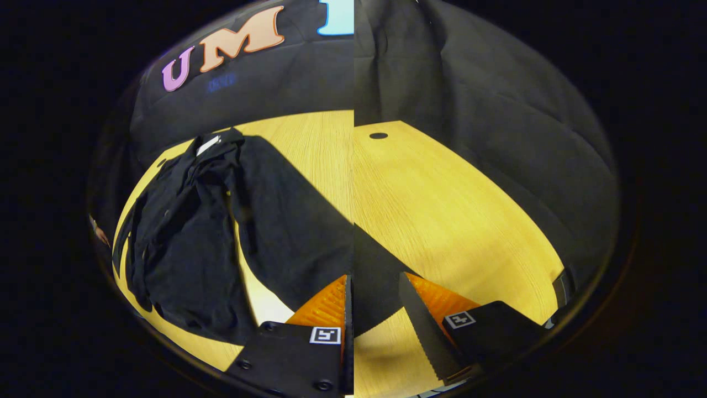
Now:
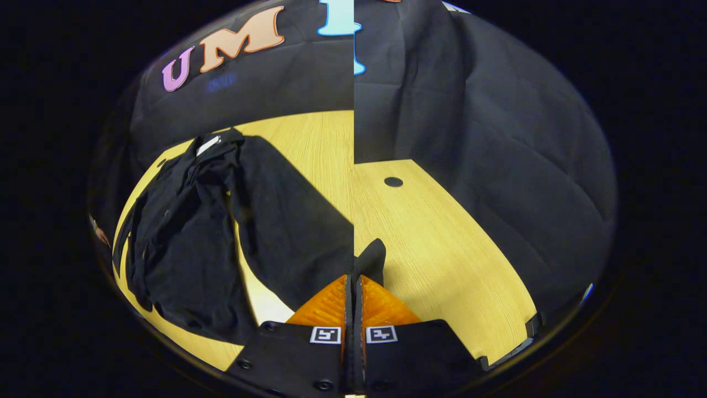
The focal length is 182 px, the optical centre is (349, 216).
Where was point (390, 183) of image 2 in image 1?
[376, 137]
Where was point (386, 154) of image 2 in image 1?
[374, 118]
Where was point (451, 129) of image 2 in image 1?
[436, 91]
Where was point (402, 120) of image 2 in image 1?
[382, 86]
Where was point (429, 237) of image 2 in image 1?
[409, 169]
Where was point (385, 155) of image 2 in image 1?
[373, 119]
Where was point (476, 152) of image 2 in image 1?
[467, 111]
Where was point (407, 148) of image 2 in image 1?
[394, 111]
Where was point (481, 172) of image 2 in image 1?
[476, 130]
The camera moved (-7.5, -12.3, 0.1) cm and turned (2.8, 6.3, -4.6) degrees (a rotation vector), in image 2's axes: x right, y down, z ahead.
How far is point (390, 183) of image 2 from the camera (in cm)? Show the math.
Same point in image 1: (376, 137)
Lens distortion: too large to triangulate
Depth ≈ 47.8 cm
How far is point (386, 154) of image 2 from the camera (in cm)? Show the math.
Same point in image 1: (374, 118)
Lens distortion: too large to triangulate
Depth ≈ 61.5 cm
